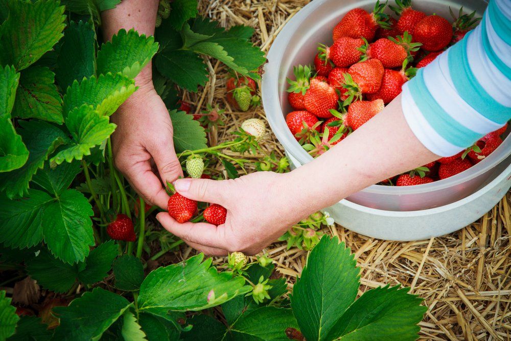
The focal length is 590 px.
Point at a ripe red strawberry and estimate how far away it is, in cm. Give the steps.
Position in the image: (299, 87)
Opposite edges: (295, 109), (303, 66)
Span in the image = sqrt((303 - 295)^2 + (109 - 66)^2) = 44 px
Physical span ≈ 3.6 cm
Depth = focal length * physical span / span in the image = 590 * 3.6 / 44 = 48.3 cm
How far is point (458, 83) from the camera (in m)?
0.316
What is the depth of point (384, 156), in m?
0.346
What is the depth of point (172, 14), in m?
0.449
